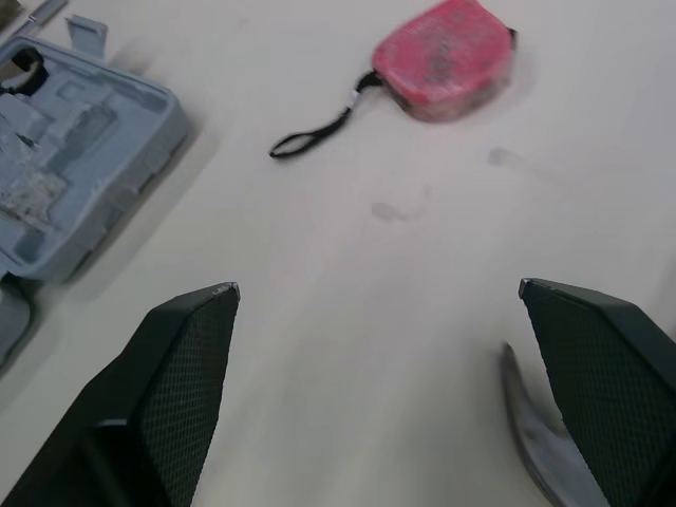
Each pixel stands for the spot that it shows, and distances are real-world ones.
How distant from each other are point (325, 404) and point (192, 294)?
8.6cm

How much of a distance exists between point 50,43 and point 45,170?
11.5 cm

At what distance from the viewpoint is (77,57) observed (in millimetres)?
282

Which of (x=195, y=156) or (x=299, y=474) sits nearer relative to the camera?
(x=299, y=474)

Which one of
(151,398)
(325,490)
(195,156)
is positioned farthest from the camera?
(195,156)

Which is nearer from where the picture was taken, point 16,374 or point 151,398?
point 151,398

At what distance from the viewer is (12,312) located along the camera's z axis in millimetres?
198

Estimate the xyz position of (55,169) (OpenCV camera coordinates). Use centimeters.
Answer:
(-17.6, -5.2, 25.1)

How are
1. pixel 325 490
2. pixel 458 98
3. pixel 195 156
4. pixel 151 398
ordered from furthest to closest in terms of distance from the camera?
pixel 195 156 > pixel 458 98 > pixel 325 490 > pixel 151 398

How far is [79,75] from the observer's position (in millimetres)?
289

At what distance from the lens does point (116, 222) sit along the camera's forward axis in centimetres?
22.4

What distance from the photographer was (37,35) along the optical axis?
0.364 metres

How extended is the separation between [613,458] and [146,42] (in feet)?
1.193

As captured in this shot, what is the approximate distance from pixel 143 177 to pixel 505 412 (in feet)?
0.681

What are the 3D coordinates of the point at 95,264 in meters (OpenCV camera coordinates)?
(-0.132, 0.005, 0.220)

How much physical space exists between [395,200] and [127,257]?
143mm

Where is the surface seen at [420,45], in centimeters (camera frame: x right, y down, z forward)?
(3.9, -10.2, 20.1)

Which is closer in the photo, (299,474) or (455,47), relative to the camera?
(299,474)

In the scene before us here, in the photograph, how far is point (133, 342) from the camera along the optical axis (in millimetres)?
66

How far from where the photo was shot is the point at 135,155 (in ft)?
0.707

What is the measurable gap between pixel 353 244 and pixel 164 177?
123mm

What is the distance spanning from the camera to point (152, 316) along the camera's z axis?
0.238ft

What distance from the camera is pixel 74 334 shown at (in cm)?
20.4
